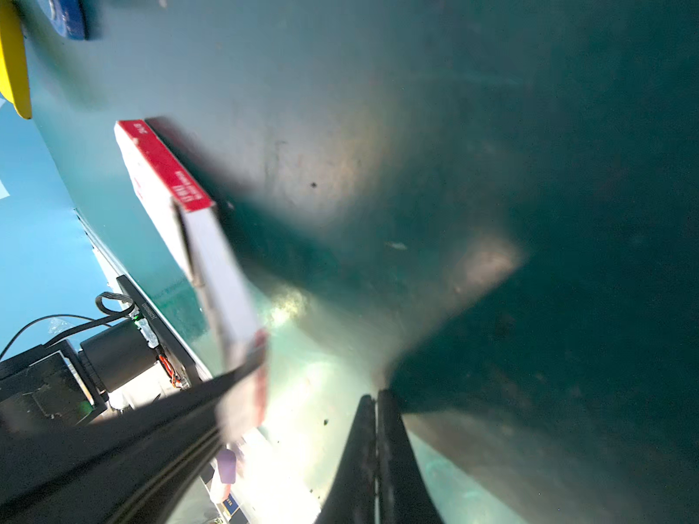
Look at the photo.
The distance from the camera to point (x=419, y=205) is 6.0 cm.
Of point (x=392, y=222) and point (x=248, y=194), the one with the larger depth is point (x=248, y=194).
Point (x=377, y=487) is at a depth of 6.7 cm.
The distance between the lens and point (x=273, y=329) is 14.3 cm.
The straight-line distance between point (x=248, y=194) and point (x=377, y=487) is 8.9 cm.
